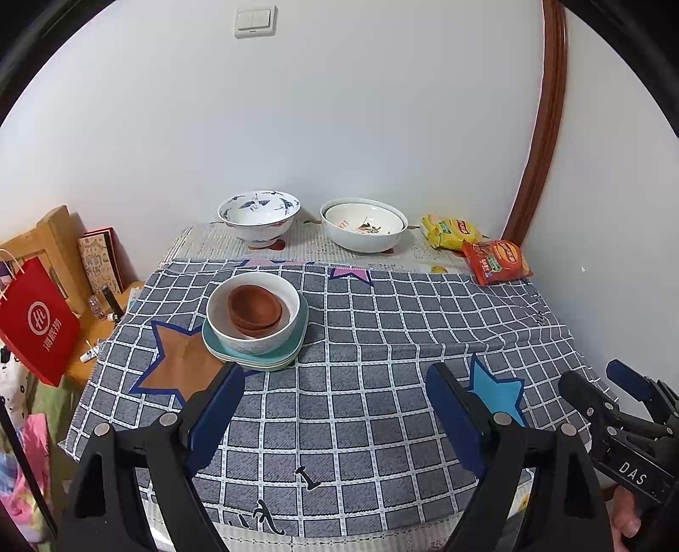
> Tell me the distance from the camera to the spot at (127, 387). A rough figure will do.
256 millimetres, roughly.
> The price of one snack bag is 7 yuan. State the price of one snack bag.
One snack bag costs 7 yuan.
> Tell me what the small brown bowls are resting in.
The small brown bowls are resting in a larger white bowl.
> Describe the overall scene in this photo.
A table covered with a dark checked cloth decorated with stars stands against a plain white wall, with bowls, plates and two snack bags on it. Black gripper jaws with blue pads reach in from the bottom, and another gripper marked DAS is at the right edge. On the left are a red paper bag and some colourful fabric.
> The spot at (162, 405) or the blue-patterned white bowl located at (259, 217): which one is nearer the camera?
The spot at (162, 405) is nearer the lens.
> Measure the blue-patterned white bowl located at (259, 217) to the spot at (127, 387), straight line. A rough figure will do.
~471 millimetres
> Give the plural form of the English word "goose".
The plural of "goose" is "geese".
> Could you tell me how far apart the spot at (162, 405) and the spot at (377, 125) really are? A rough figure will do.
Around 677 millimetres, point to point.
